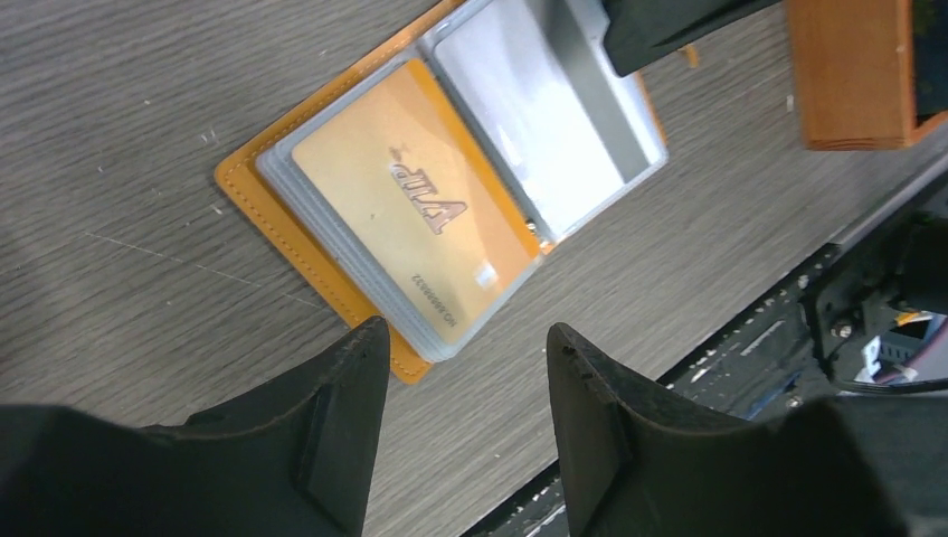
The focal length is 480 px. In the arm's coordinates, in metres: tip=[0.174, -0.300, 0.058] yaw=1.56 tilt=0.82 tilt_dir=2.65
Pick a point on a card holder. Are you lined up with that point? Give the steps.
Card holder: at (380, 185)
Spot straight below the gripper: (434, 311)
Error right in the image ≈ -0.018 m
Error up in the image ≈ 0.044 m
Image right, in the arm's axes = (cos(yaw), sin(yaw)) = (cos(1.56), sin(1.56)) = (0.011, 1.000)
Image up, in the arm's axes = (-sin(yaw), cos(yaw)) = (-1.000, 0.011)
Move = error right × image right + error up × image up = -0.018 × (0.011, 1.000) + 0.044 × (-1.000, 0.011) = (-0.044, -0.018) m
Target = tip + move = (0.174, -0.300) + (-0.044, -0.018) = (0.130, -0.318) m
Distance to move = √((-0.044)² + (-0.018)²) = 0.048 m
Lined up (within 0.02 m)? 0.048 ≥ 0.02, so no
